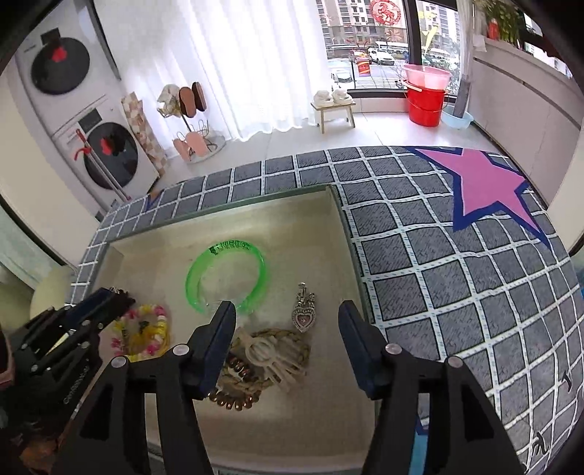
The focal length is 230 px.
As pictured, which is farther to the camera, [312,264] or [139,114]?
[139,114]

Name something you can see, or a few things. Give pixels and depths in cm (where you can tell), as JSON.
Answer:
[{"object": "grey checked cloth", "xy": [456, 274], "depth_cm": 14.4}, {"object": "green bangle", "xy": [228, 278]}, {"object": "pink star", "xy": [482, 183]}]

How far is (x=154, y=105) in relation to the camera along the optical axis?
4.289 feet

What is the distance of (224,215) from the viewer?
0.21 meters

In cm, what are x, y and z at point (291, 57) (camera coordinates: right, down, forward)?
(3.4, -127.3, 109.1)

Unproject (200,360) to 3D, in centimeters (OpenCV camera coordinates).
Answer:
(-3.2, 4.1, 7.1)

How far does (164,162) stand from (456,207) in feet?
6.53

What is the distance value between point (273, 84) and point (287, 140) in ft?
1.45

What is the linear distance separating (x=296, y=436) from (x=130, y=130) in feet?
6.19

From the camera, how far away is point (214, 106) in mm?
1384

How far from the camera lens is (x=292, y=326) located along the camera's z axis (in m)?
0.15

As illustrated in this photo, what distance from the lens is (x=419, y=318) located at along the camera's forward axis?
13.7 centimetres

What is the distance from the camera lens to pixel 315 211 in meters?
0.20

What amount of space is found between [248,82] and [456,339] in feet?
5.63

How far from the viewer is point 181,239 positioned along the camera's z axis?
0.736ft

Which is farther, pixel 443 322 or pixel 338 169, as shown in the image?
pixel 338 169

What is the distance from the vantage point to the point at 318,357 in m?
0.14

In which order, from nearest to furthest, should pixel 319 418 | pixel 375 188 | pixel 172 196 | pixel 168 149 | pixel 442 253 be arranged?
pixel 319 418, pixel 442 253, pixel 375 188, pixel 172 196, pixel 168 149
